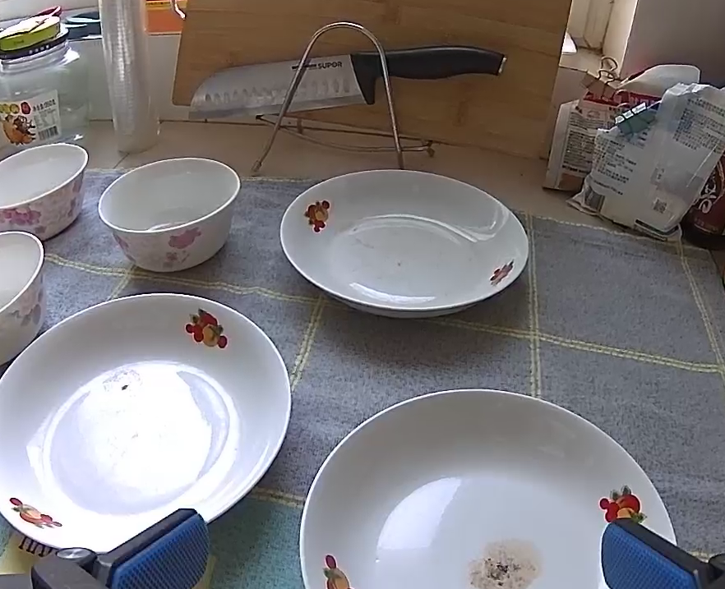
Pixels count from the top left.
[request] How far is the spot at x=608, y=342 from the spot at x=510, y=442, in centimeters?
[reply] Around 13.8 cm, point to point.
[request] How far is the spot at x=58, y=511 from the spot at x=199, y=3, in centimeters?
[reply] Around 46.7 cm, point to point.
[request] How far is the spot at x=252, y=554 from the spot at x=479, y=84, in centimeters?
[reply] Around 40.6 cm, point to point.
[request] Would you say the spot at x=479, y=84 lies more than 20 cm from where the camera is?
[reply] Yes
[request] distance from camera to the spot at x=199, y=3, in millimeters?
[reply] 532 mm.
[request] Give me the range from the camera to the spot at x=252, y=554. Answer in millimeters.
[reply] It's roughly 278 mm from the lens.
